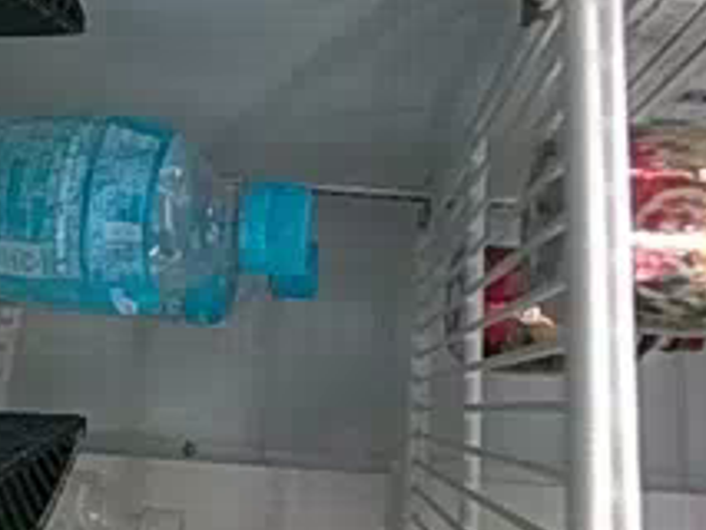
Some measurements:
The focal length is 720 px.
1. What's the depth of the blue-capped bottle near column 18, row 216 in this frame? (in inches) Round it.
8 inches
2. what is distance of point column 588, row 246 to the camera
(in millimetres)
169 millimetres
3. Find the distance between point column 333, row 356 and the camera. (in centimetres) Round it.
52 centimetres
